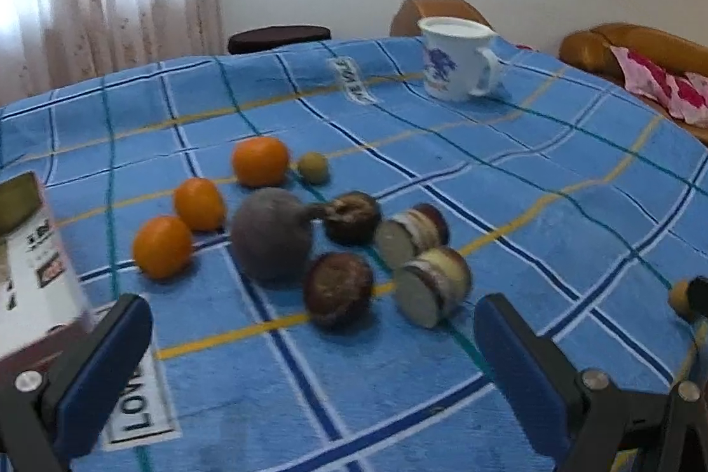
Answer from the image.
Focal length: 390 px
For someone standing across from the camera and looking straight back at it, is the white mug to the left or right of the grey-purple round fruit at pixel x=271, y=243? -> left
If the arm swaps the places of the white mug and the small green fruit at pixel x=314, y=166, which way does the white mug travel in the image, right or left? -> left
If the robot must leave behind whichever item appears nearer the top of the photo, which of the grey-purple round fruit at pixel x=271, y=243 or the white mug does it take? -> the grey-purple round fruit
Ranking the objects by how close they appear to the image's bottom edge, closest first, does the white mug rank above the grey-purple round fruit at pixel x=271, y=243? -> no
A robot reported the grey-purple round fruit at pixel x=271, y=243 as the less distant object compared with the small green fruit at pixel x=314, y=166. Was that report accurate? -> yes
